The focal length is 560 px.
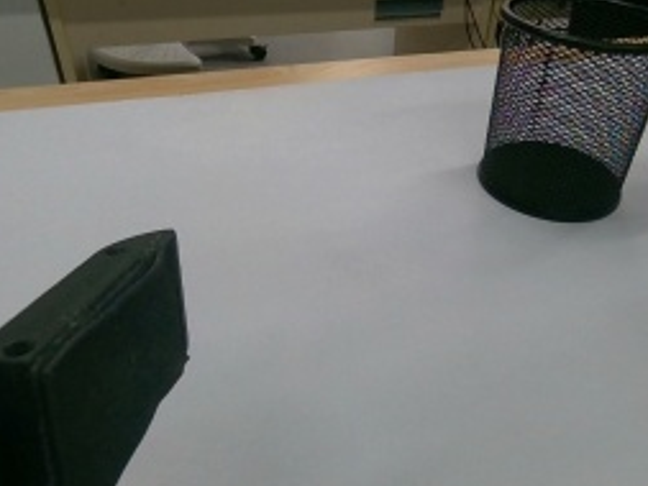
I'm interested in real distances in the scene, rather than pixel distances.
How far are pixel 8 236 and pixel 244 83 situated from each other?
257mm

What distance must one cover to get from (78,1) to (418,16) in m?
0.88

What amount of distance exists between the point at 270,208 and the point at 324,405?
127mm

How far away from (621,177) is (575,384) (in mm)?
136

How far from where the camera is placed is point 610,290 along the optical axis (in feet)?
0.81

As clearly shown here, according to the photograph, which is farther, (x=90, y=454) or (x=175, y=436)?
(x=175, y=436)

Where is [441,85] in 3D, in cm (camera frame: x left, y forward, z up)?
(-9.7, 44.2, 12.9)

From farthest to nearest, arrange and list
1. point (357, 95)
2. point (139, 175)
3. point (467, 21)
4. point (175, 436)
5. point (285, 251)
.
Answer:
point (467, 21) → point (357, 95) → point (139, 175) → point (285, 251) → point (175, 436)

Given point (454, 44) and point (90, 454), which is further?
point (454, 44)

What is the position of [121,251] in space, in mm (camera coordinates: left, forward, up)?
(30, 86, -1)

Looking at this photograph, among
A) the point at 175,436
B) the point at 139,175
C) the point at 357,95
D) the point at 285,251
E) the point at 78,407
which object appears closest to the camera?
the point at 78,407

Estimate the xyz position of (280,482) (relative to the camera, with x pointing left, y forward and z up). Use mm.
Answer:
(13, 177, -74)

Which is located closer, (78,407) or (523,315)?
(78,407)

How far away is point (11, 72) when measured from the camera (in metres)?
1.29

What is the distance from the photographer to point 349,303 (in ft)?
0.79

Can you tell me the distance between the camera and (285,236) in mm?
277

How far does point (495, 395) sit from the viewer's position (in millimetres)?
202

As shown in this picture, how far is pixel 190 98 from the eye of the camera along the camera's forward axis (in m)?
0.41

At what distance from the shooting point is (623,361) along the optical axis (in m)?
0.21

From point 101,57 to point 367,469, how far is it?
78.23 inches

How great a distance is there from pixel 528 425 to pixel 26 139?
1.068 feet

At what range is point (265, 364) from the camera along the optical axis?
0.21 m

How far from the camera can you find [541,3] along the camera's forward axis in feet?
0.97
